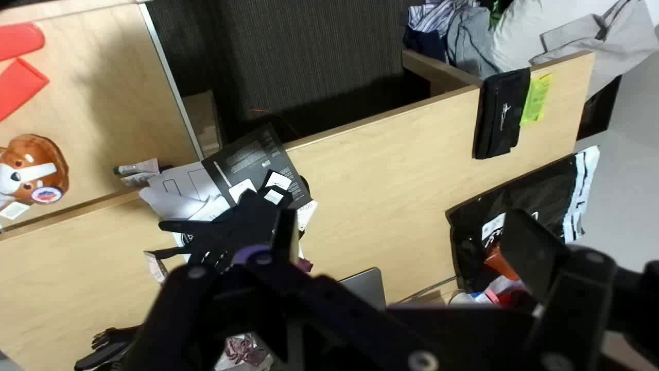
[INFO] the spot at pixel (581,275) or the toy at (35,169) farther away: The toy at (35,169).
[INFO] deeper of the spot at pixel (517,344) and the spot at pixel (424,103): The spot at pixel (424,103).
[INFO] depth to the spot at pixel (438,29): 54 inches.
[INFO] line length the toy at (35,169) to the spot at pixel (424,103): 25 inches.
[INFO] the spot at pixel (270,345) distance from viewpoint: 4 inches.
